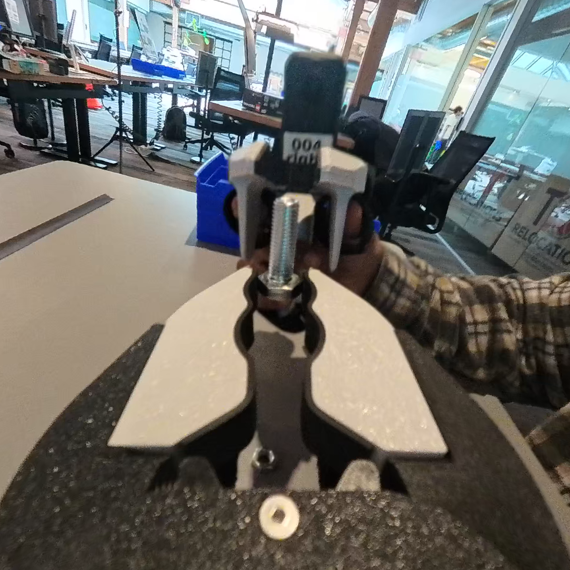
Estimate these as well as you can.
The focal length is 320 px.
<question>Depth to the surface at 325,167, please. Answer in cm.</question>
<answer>The distance between the lens and the surface at 325,167 is 13.2 centimetres.</answer>
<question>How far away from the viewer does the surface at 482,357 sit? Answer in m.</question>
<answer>The camera is separated from the surface at 482,357 by 0.340 metres.</answer>
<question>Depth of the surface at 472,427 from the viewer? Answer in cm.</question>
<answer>From the viewpoint of this photo, the surface at 472,427 is 6.7 centimetres away.</answer>
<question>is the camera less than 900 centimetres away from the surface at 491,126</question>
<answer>yes</answer>
